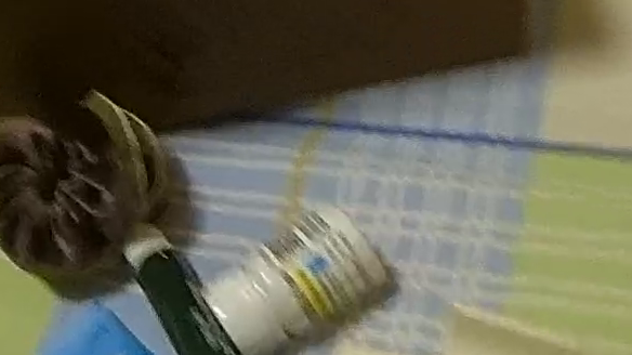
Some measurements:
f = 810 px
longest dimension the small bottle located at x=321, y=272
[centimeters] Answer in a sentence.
In the real world, the longest dimension of the small bottle located at x=321, y=272 is about 4.7cm.
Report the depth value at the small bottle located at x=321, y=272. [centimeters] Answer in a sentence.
From the viewpoint of this photo, the small bottle located at x=321, y=272 is 22.3cm away.
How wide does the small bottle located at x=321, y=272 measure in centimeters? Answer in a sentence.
From the image, the width of the small bottle located at x=321, y=272 is estimated at 3.1cm.
